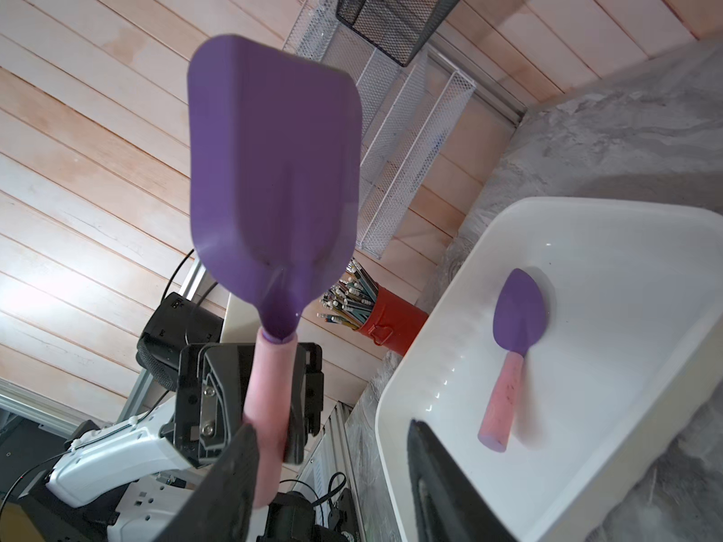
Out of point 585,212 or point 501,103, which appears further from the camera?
point 501,103

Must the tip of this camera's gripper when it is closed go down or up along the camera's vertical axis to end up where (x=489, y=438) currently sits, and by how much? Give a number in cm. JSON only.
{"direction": "down", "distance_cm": 9.8}

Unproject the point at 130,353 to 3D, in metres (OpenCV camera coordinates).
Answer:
(-0.508, 0.169, 0.621)

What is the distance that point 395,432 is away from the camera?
41.3cm

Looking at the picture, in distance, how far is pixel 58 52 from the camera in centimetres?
50.7

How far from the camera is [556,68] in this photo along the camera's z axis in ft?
1.735

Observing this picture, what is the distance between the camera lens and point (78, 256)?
573mm

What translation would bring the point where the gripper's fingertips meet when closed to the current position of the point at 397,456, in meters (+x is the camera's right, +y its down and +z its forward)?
(0.050, 0.166, 0.288)

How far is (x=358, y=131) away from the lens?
12.4 cm

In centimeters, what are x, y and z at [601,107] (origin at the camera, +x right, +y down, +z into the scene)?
(32.4, -20.9, 44.2)

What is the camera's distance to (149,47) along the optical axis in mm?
532

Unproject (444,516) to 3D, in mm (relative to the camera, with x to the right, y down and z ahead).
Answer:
(16, 46, 62)

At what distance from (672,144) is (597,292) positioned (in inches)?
6.27

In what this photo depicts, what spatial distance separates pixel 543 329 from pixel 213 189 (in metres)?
0.369

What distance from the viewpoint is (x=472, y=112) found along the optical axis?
63.1 cm

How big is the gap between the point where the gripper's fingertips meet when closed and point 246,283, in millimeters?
58

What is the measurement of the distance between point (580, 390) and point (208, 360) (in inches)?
12.60

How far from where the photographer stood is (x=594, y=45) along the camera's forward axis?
46.9 centimetres

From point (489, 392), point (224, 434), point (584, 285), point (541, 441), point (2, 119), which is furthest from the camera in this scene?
point (2, 119)

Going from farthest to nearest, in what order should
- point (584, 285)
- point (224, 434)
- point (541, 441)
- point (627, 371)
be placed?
point (584, 285) > point (541, 441) > point (627, 371) > point (224, 434)

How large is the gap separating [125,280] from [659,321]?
2.652 ft

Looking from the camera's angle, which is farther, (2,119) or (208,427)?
(2,119)

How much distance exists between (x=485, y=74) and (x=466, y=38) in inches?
2.80

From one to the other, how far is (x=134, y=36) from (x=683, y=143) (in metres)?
0.816

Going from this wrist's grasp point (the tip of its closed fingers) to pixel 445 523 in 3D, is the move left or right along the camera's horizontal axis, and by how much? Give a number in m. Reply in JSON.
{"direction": "right", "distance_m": 0.024}

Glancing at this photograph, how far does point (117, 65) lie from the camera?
0.528 m

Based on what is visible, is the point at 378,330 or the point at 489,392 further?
the point at 378,330
